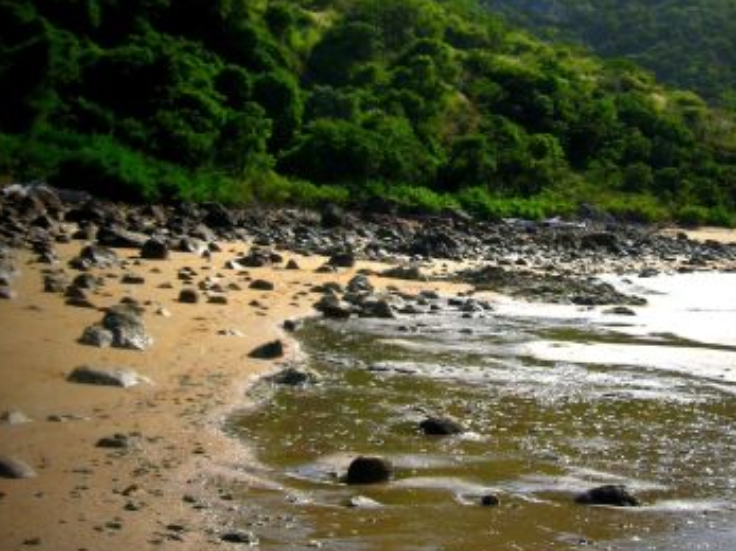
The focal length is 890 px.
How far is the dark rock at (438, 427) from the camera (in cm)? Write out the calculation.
Endpoints: (418, 425), (464, 429)
Actual size ≈ 37.6 cm
Apparent size = √((464 − 418)² + (429 − 425)²) = 46 px
Distance = focal length × actual size / apparent size = 890 × 37.6 / 46 = 727.5 cm
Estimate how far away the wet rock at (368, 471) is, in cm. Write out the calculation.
Endpoints: (345, 471), (393, 472)
Actual size ≈ 32.4 cm
Apparent size = √((393 − 345)² + (472 − 471)²) = 48 px
Distance = focal length × actual size / apparent size = 890 × 32.4 / 48 = 600.8 cm
